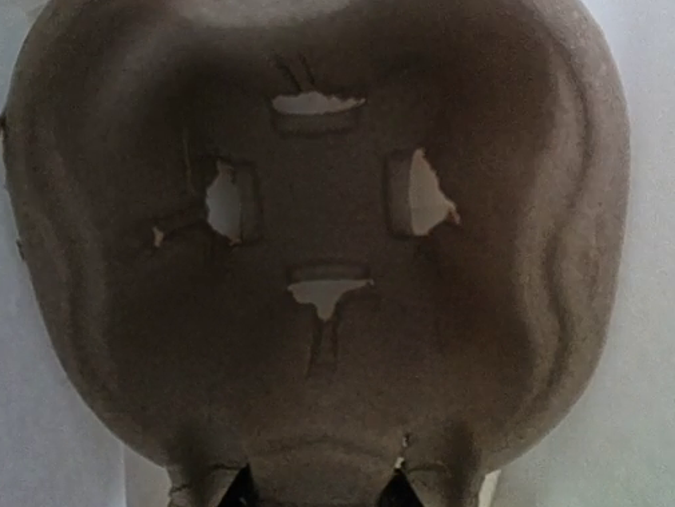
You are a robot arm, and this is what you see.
- range to point (x=75, y=133): 70 millimeters
- lens-to-point (x=274, y=121) distance: 94 millimeters
- real distance point (x=274, y=121) to point (x=67, y=272): 53 millimeters
